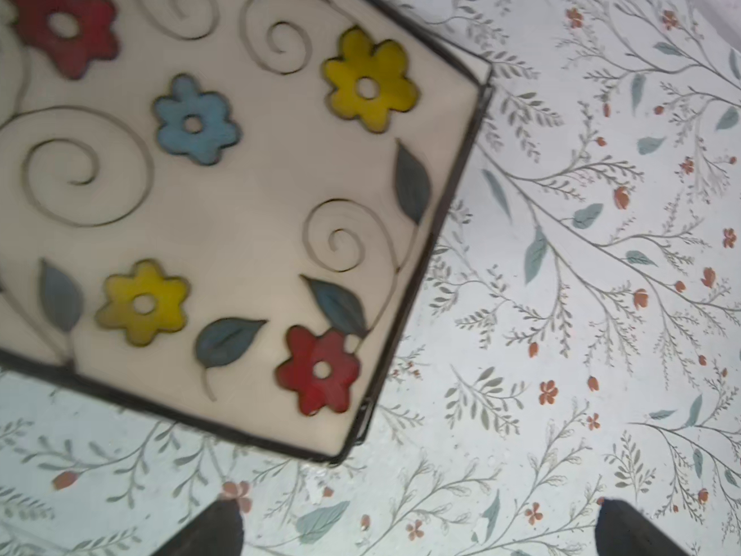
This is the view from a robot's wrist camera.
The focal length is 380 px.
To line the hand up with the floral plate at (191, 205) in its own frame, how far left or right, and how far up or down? 10.4 cm to the left, 4.7 cm up
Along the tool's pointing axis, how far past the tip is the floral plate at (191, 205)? 11.8 cm
